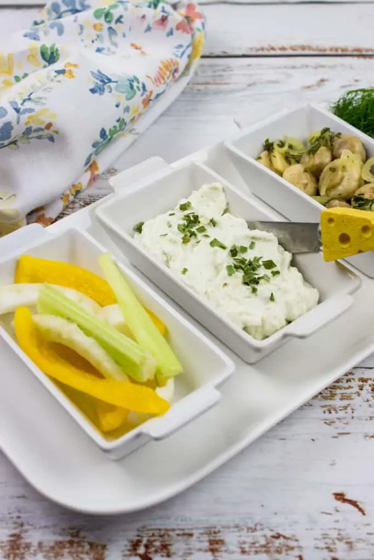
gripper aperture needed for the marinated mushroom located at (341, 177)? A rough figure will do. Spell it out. One inch
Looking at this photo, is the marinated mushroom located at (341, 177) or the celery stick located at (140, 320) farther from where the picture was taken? The marinated mushroom
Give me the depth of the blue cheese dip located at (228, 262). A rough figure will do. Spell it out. Twenty-three inches
